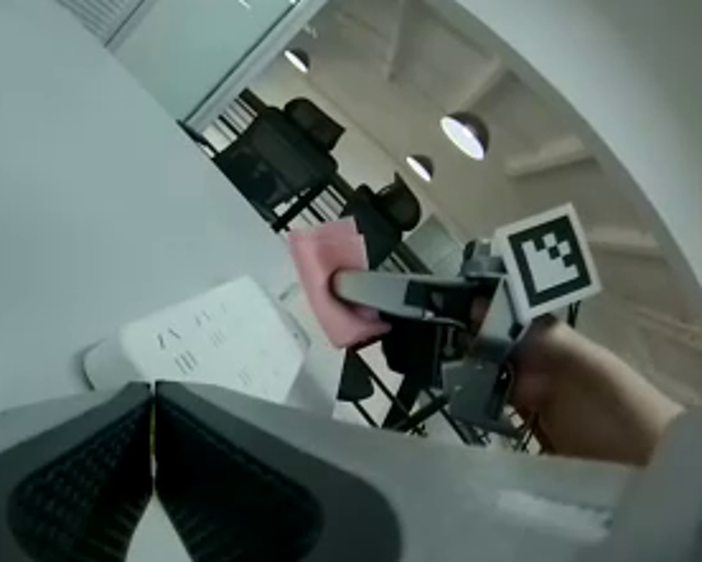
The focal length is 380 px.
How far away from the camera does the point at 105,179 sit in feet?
0.900

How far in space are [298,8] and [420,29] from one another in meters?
2.807

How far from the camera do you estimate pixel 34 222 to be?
0.539 feet

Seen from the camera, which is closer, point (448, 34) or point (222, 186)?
point (222, 186)

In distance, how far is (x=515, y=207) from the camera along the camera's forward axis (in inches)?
201.71

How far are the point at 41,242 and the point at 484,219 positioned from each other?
211.80 inches

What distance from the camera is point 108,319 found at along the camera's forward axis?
0.183 meters

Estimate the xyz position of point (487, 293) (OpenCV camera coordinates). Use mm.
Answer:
(98, 11, 303)

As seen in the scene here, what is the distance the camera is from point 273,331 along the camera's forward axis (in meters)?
0.307

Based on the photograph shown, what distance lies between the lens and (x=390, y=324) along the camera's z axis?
33.7 centimetres

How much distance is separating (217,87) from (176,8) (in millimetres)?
681

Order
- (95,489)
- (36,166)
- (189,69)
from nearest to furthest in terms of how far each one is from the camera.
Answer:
(95,489)
(36,166)
(189,69)

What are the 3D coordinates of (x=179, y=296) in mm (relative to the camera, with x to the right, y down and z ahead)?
(-124, 15, 271)

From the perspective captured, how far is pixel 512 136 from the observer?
453.7 centimetres

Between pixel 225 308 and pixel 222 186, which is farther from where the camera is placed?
pixel 222 186

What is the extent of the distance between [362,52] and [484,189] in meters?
2.271

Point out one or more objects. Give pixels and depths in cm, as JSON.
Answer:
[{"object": "strip", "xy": [194, 339], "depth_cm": 20.2}, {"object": "cloth", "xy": [324, 273], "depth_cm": 33.4}]

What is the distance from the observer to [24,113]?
213 mm
